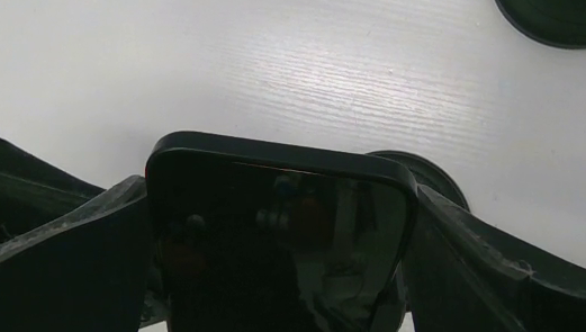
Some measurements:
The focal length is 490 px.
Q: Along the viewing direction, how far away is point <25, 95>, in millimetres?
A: I'd estimate 447mm.
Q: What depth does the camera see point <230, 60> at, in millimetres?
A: The camera is 388mm from point <230, 60>.
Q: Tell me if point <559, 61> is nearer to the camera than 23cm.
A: no
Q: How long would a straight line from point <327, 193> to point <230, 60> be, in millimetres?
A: That's roughly 289mm.
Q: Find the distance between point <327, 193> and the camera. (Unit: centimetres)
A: Close to 12.1cm.
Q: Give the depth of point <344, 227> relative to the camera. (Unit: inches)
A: I'd say 5.0in.
